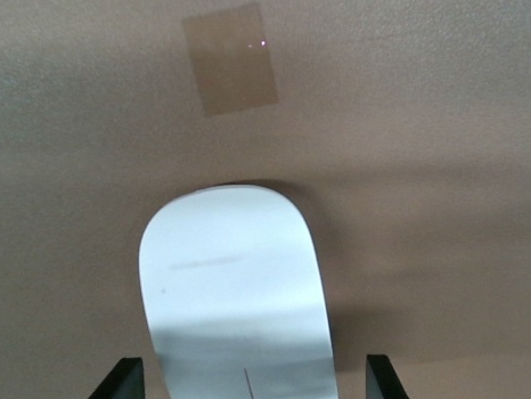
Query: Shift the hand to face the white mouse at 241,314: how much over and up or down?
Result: 0.3 cm to the left; 2.9 cm up.
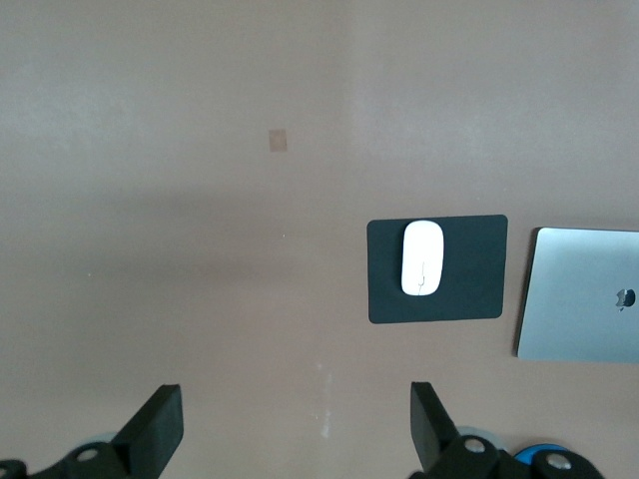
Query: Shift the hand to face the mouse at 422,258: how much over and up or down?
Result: 15.7 cm to the right; 0.4 cm up.
